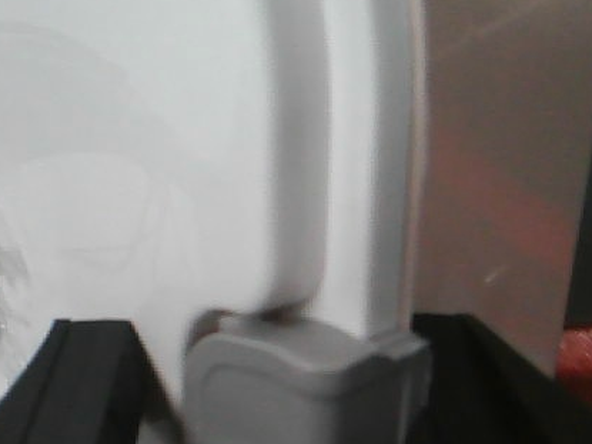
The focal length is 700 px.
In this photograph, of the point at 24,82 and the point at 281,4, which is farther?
the point at 24,82

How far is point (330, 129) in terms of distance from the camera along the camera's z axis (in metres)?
0.081

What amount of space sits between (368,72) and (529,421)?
0.044 meters

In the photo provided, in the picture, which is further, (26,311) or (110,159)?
(26,311)

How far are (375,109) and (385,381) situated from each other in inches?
1.22

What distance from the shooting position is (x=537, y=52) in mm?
105

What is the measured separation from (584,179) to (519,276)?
2.5 cm

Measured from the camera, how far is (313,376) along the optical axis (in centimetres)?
7.7

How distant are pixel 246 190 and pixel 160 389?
0.125 feet

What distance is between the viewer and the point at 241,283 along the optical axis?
0.088 meters

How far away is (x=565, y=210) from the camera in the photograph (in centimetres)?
12.7

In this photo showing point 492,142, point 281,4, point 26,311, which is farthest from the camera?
point 26,311

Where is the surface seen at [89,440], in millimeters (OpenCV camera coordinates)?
(-23, 24, 80)

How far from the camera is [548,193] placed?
0.121 metres

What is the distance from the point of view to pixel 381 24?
7.7 cm

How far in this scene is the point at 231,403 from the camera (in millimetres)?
90

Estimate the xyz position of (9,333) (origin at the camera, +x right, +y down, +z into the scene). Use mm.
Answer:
(-62, 24, 154)

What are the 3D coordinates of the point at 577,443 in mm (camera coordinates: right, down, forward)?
(30, 23, 80)

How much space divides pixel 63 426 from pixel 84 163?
0.137 ft

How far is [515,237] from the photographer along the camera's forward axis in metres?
0.115

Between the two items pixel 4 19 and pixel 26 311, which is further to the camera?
pixel 26 311

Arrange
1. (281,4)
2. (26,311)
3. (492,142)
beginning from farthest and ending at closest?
(26,311), (492,142), (281,4)

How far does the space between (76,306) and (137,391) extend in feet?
0.072
